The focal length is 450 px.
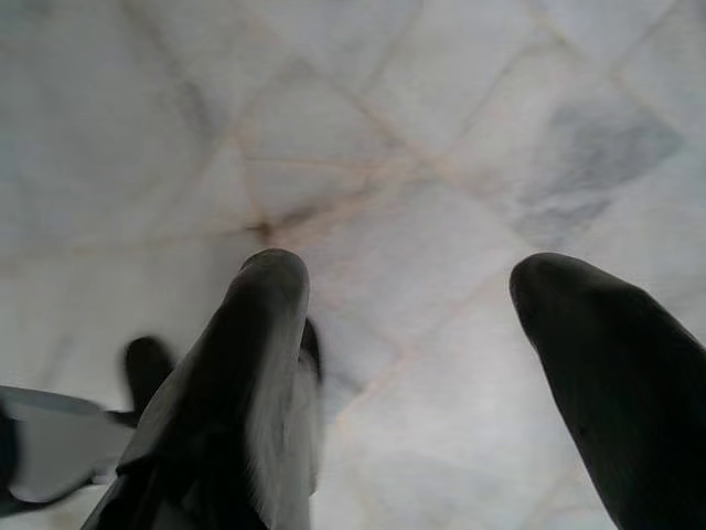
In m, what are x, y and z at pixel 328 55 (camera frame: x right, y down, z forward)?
(-0.036, -0.286, 0.614)

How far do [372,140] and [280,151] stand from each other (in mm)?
128

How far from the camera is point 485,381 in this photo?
2.015 ft

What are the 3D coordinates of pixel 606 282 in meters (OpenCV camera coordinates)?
(0.044, 0.003, 0.077)

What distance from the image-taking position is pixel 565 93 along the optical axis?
60.9 centimetres

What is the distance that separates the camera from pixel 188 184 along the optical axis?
2.041ft

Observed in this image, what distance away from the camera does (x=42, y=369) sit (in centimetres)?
63.4

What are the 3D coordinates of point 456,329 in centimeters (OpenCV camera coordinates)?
(14.1, 9.2, 61.5)

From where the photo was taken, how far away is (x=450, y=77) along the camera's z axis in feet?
2.008

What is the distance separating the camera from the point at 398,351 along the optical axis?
0.617 meters

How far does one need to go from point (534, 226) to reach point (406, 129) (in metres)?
0.221

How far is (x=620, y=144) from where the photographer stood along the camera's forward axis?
0.609 meters

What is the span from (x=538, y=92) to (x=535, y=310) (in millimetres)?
613

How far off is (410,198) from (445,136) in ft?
0.319

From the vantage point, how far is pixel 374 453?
618 mm

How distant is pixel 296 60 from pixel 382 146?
6.65 inches

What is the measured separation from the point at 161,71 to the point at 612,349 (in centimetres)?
69.9

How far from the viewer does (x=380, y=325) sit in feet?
2.026
